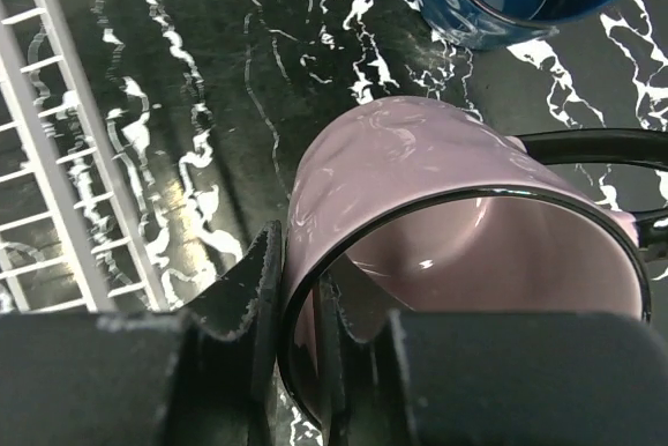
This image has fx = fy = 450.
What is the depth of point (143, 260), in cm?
29.9
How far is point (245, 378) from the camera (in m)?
0.057
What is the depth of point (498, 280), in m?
0.155
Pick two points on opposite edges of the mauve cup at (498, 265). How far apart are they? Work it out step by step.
Actual span ≈ 8.6 cm
Opposite edges: (288, 253), (644, 274)
Span in the image = √((644 − 288)² + (274 − 253)²) = 357 px
